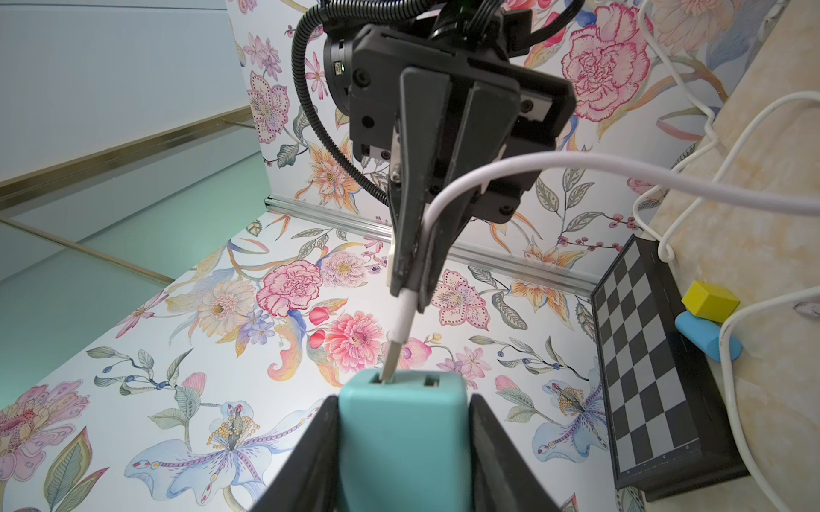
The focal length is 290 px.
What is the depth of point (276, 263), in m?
0.742
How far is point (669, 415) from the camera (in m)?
0.319
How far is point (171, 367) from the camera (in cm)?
52.1
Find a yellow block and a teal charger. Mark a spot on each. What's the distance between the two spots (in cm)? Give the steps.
Yellow block: at (710, 301), depth ~ 31.7 cm
Teal charger: at (405, 420), depth ~ 8.2 cm
Offset across the image ~ 33.6 cm
Depth offset = 31.7 - 8.2 = 23.5 cm
Straight-line distance = sqrt(offset across the image**2 + depth offset**2) = sqrt(33.6**2 + 23.5**2) = 41.0 cm
